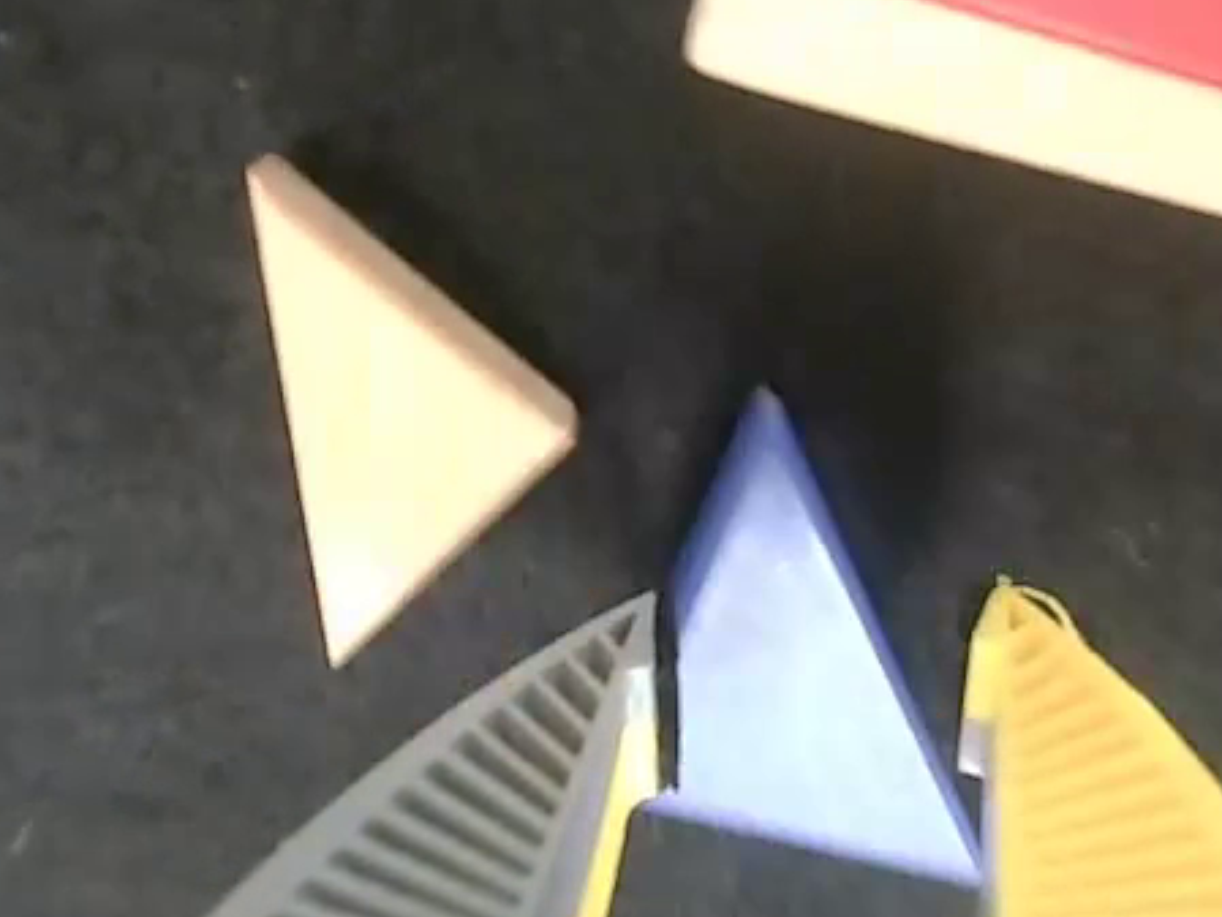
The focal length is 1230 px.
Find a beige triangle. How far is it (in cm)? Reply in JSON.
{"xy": [395, 412], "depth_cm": 11.0}
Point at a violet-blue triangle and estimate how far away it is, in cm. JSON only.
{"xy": [787, 676], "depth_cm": 12.9}
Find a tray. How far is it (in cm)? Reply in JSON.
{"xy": [1090, 91], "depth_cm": 10.0}
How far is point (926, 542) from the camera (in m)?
0.127
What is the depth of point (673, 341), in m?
0.115
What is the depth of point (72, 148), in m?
0.101
